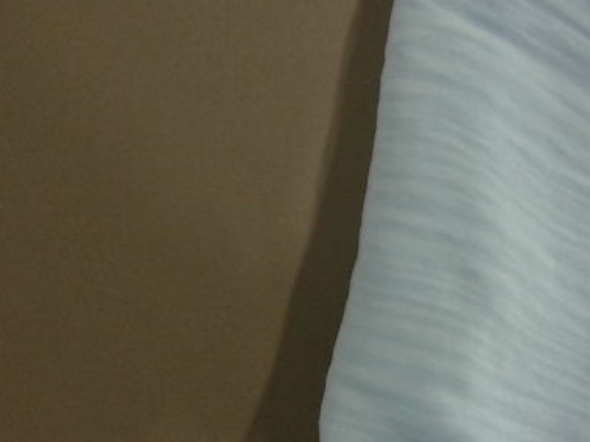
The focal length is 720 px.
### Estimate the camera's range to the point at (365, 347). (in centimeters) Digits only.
15.8

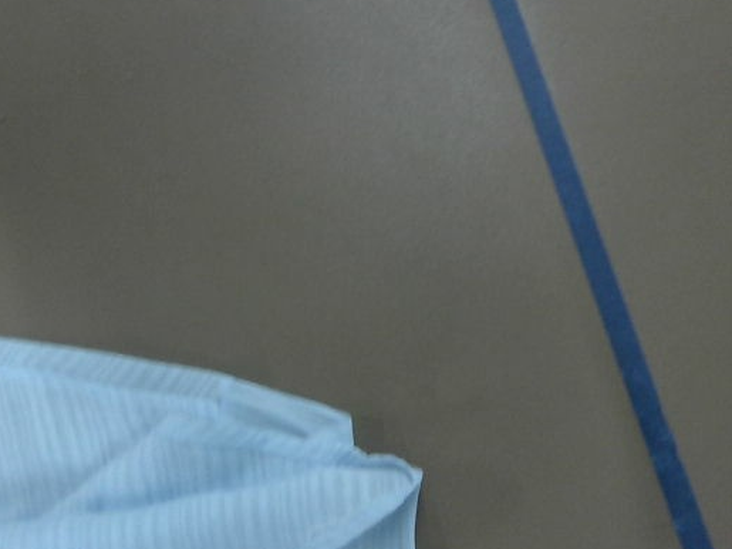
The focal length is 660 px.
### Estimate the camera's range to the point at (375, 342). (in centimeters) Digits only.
25.0

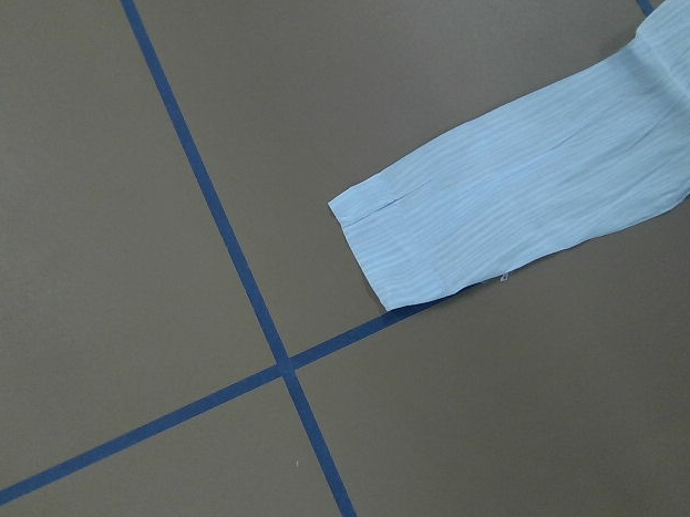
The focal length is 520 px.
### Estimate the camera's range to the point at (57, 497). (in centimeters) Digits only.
37.5

